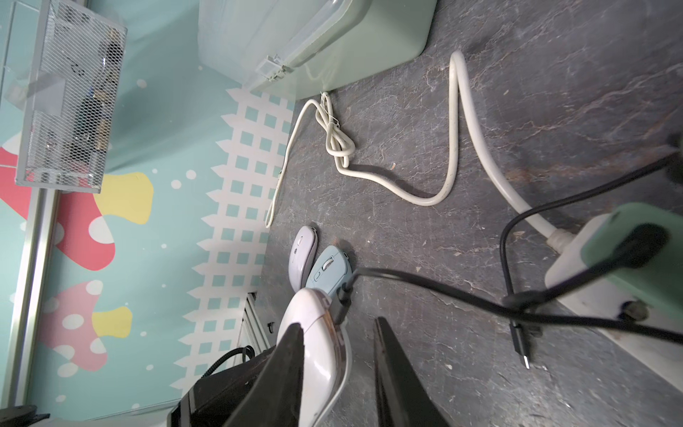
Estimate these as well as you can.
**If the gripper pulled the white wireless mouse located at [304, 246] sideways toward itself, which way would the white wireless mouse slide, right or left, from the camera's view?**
right

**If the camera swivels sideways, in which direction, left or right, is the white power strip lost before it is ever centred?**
left

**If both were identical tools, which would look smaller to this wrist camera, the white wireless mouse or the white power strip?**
the white wireless mouse

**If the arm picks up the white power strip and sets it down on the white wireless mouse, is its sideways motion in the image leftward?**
yes

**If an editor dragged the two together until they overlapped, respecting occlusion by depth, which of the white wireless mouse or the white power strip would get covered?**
the white wireless mouse

